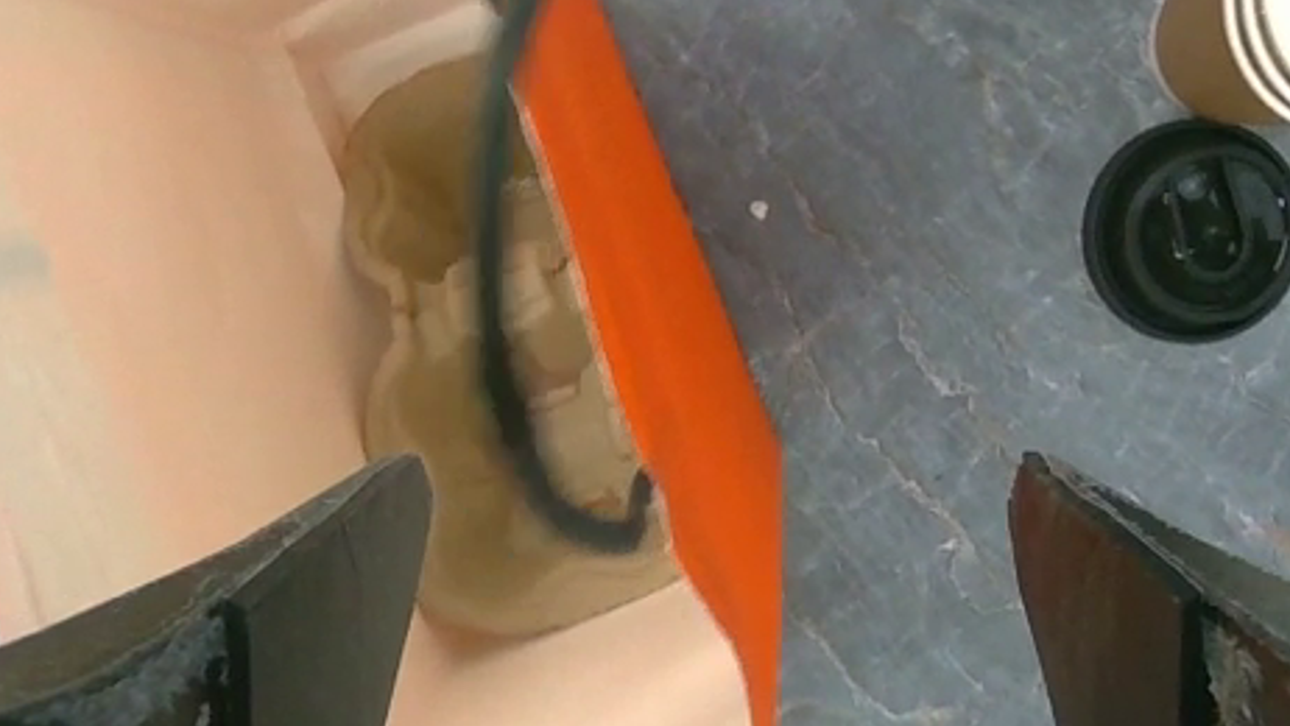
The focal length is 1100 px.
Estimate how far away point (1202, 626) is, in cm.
9.2
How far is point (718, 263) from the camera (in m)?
0.434
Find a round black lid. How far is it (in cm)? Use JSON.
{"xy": [1193, 210], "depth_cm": 42.1}
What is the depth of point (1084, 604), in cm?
12.1
